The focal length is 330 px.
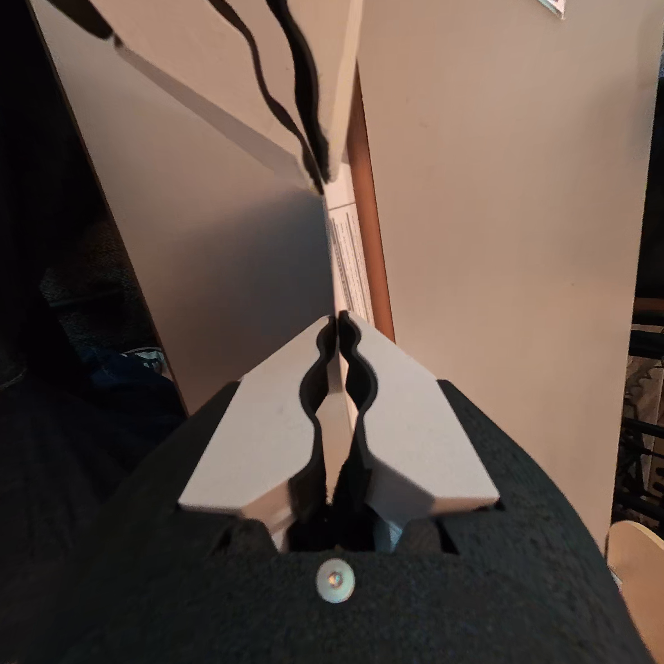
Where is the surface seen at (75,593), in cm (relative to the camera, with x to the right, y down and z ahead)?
(-4.0, 4.1, 5.0)

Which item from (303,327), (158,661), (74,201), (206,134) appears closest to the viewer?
(158,661)

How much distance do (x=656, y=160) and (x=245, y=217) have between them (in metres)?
0.994

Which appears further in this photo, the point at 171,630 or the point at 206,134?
the point at 206,134

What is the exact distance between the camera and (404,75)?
0.878 ft

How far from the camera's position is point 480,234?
34.0 cm

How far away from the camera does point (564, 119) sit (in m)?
0.392

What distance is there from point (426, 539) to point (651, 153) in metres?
1.077

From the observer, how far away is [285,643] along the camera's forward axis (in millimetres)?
41

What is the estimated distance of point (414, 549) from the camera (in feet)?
0.175

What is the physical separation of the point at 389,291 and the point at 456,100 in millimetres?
177

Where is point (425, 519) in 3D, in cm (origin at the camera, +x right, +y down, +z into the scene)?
(1.7, 3.5, 5.8)

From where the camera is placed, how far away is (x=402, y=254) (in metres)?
0.289

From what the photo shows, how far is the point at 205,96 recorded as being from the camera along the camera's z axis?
0.081 meters

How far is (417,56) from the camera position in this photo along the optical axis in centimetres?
27.1

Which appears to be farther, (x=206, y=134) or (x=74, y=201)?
(x=74, y=201)

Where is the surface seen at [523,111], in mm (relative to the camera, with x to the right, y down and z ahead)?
(198, -225, 350)

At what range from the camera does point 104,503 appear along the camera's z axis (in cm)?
28.7

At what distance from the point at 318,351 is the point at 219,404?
3.5 centimetres

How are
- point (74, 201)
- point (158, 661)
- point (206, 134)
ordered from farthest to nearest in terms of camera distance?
point (74, 201)
point (206, 134)
point (158, 661)

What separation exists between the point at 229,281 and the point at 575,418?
0.603 meters

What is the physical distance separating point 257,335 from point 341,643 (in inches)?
7.84

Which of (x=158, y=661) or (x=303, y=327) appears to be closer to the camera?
(x=158, y=661)
